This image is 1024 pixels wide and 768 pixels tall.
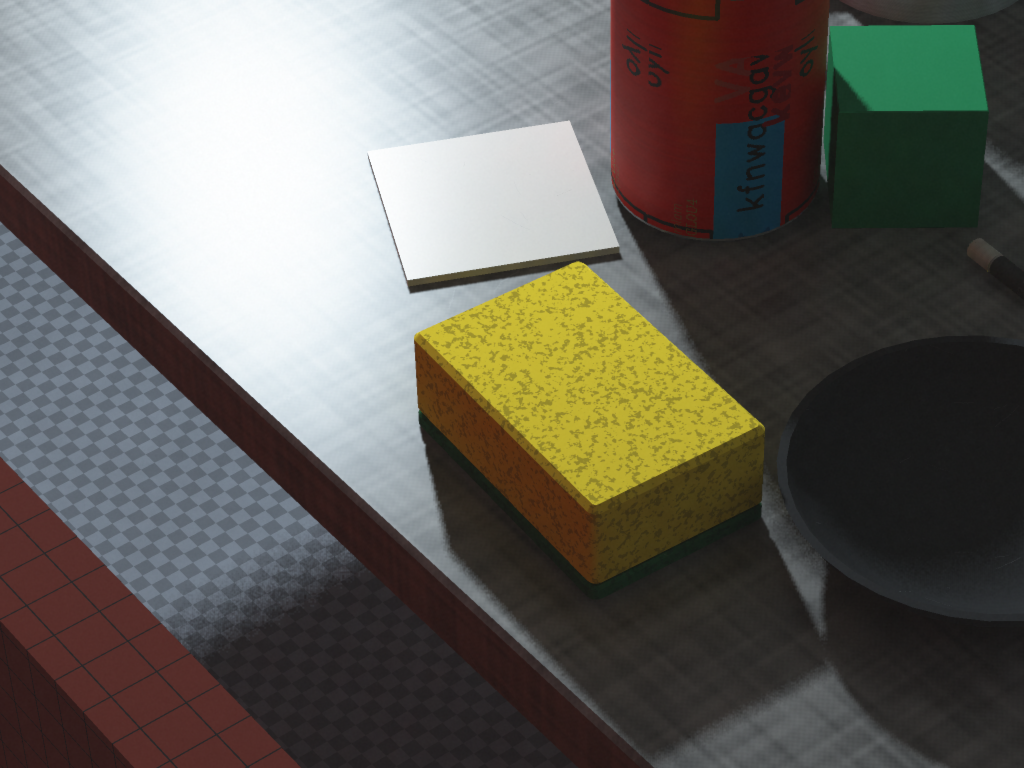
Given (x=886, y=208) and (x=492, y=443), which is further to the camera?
(x=886, y=208)

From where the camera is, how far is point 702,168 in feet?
3.449

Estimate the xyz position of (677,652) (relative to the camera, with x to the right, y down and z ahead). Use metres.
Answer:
(0.050, 0.081, 0.932)

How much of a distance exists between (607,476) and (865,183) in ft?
0.625

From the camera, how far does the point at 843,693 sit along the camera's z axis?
91.8 cm

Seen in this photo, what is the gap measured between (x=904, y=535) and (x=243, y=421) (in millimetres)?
226

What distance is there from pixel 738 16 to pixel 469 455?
6.66 inches

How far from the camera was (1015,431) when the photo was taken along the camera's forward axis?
3.255ft

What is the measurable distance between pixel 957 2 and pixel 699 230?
0.169 metres

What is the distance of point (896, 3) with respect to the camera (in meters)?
1.170

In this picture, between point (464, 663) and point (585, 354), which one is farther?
point (464, 663)

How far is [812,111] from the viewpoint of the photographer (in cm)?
105.6

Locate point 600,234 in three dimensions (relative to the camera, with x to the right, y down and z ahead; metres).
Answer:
(0.031, -0.052, 1.078)

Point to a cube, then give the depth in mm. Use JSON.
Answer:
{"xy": [904, 126], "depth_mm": 1051}

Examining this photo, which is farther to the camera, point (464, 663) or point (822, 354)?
point (464, 663)

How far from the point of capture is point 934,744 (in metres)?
0.902

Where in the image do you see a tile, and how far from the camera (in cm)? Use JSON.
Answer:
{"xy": [491, 203], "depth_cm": 109.2}

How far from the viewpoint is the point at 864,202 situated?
1.073 m

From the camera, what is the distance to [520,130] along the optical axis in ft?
3.686
